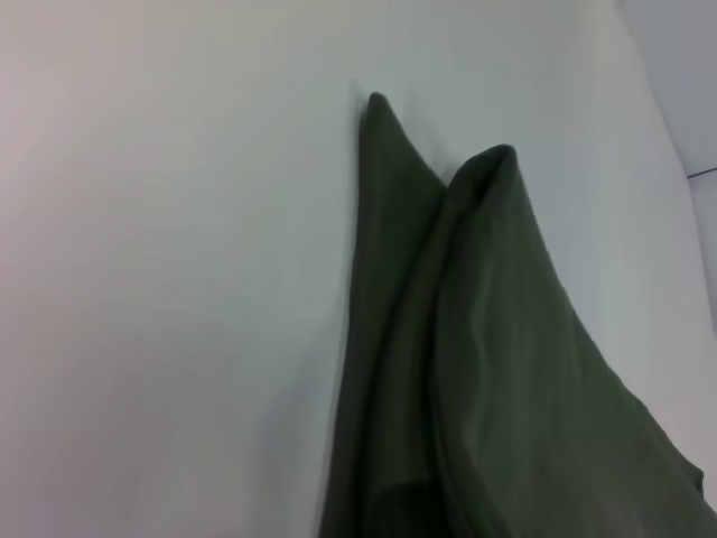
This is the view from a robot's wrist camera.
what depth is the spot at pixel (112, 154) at 16.7cm
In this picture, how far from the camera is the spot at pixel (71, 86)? 16.2cm
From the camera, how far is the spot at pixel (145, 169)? 17.5cm
